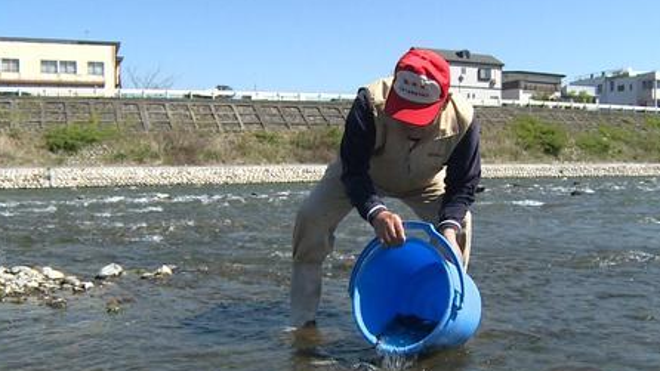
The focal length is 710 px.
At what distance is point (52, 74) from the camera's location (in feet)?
161

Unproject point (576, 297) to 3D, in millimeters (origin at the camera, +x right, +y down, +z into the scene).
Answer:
(1959, 894, 5598)

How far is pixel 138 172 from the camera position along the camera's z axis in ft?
91.6

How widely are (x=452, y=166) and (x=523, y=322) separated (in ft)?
4.32

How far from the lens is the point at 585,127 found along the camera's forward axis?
4706 centimetres

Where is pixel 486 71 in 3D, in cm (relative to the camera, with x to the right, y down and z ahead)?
(1460, -1065, 6635)

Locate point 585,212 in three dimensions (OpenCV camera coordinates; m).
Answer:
(5.50, 0.57, 15.18)

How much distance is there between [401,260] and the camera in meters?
4.17

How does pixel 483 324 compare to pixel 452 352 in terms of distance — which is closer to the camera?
pixel 452 352

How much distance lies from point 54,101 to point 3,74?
13871mm

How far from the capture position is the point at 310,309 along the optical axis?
4.69 m

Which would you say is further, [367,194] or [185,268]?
[185,268]

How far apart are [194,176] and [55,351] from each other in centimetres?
2466

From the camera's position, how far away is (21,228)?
12.4m

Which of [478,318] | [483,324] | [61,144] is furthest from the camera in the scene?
[61,144]

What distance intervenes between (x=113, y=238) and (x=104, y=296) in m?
4.88

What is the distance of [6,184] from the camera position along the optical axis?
25793 millimetres

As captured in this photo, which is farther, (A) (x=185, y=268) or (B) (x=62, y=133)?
(B) (x=62, y=133)

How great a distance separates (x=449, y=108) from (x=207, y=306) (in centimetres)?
255

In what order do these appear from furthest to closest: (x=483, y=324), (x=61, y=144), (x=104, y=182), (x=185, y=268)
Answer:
(x=61, y=144), (x=104, y=182), (x=185, y=268), (x=483, y=324)

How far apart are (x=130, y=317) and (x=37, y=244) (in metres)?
5.62

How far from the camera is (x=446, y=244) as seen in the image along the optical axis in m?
3.69

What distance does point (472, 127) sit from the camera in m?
4.06
